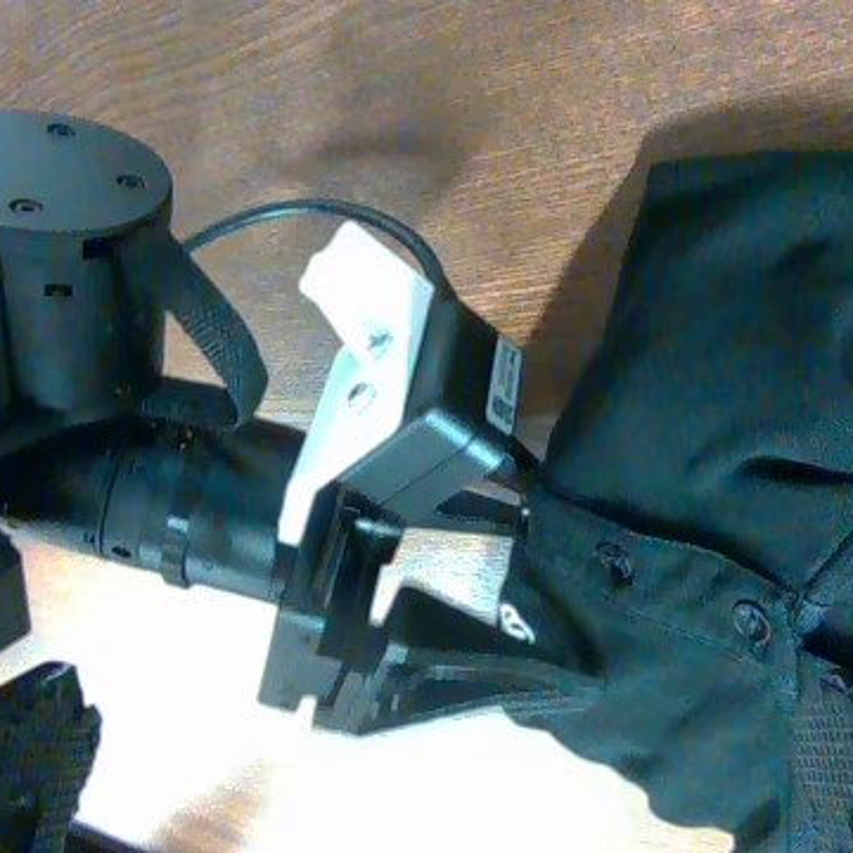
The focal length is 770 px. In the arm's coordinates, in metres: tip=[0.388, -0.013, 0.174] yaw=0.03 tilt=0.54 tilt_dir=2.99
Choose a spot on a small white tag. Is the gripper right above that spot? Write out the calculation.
Small white tag: at (510, 358)
Spot straight below the gripper: (702, 413)
Gap right in the image: about -0.046 m
Gap up in the image: about 0.013 m
Image right, in the arm's axes = (cos(yaw), sin(yaw)) = (cos(0.03), sin(0.03)) = (1.000, 0.030)
Image up, in the arm's axes = (-sin(yaw), cos(yaw)) = (-0.030, 1.000)
Move = gap right * image right + gap up * image up = -0.046 * (1.000, 0.030) + 0.013 * (-0.030, 1.000) = (-0.046, 0.012) m
Target = tip + move = (0.388, -0.013) + (-0.046, 0.012) = (0.342, -0.001) m
Length of the move = sqrt((-0.046)^2 + 0.012^2) = 0.048 m
Lined up (within 0.02 m)? 0.048 >= 0.02, so no
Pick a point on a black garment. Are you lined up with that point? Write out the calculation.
Black garment: at (847, 489)
Spot straight below the gripper: (702, 413)
Gap right in the image: about 0.038 m
Gap up in the image: about -0.012 m
Image right, in the arm's axes = (cos(yaw), sin(yaw)) = (cos(0.03), sin(0.03)) = (1.000, 0.030)
Image up, in the arm's axes = (-sin(yaw), cos(yaw)) = (-0.030, 1.000)
Move = gap right * image right + gap up * image up = 0.038 * (1.000, 0.030) + (-0.012) * (-0.030, 1.000) = (0.038, -0.011) m
Target = tip + move = (0.388, -0.013) + (0.038, -0.011) = (0.426, -0.024) m
Length of the move = sqrt(0.038^2 + (-0.011)^2) = 0.040 m
Lined up (within 0.02 m)? 0.040 >= 0.02, so no
